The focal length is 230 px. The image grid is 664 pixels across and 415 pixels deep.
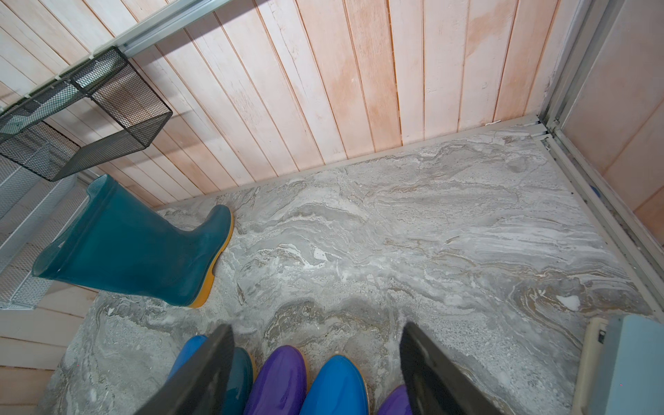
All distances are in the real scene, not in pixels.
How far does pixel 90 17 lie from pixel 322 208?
21.22 inches

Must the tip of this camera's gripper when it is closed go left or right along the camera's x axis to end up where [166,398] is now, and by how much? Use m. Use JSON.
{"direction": "left", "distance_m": 0.040}

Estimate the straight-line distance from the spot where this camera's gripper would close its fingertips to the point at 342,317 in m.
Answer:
0.320

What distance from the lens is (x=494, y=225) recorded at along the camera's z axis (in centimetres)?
37.5

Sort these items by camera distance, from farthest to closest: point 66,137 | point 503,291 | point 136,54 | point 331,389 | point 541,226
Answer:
point 66,137, point 136,54, point 541,226, point 503,291, point 331,389

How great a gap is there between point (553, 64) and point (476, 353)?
1.553 feet

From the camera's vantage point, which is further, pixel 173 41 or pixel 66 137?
pixel 66 137

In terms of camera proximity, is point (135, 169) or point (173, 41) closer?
point (173, 41)

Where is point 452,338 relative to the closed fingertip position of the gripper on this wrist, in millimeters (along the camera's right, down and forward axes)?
(185, 121, 224)

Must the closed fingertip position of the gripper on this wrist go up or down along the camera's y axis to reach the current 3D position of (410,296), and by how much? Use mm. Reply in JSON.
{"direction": "down", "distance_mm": 85}

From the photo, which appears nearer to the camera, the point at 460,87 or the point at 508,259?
the point at 508,259

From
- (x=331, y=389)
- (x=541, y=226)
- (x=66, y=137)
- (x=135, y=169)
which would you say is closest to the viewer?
(x=331, y=389)

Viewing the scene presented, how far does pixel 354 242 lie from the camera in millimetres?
453

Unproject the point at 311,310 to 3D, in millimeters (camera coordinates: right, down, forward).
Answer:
(-12, 175, 413)

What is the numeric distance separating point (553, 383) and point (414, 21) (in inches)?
19.69

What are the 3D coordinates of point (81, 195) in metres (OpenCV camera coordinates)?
(-0.700, -0.026, 0.685)

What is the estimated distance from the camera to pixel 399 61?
430 mm

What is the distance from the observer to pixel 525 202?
37.7 centimetres

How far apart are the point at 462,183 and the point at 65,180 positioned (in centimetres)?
98.6

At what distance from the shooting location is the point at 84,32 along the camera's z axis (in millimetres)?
433

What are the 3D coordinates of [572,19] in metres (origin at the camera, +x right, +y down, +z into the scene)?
(0.397, -0.268, 0.362)

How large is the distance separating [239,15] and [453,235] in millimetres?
508

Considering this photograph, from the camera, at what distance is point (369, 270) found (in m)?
0.412

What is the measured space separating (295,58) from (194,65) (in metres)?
0.206

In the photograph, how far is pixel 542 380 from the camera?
269mm

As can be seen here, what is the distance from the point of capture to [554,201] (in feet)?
1.184

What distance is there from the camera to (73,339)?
60.3 cm
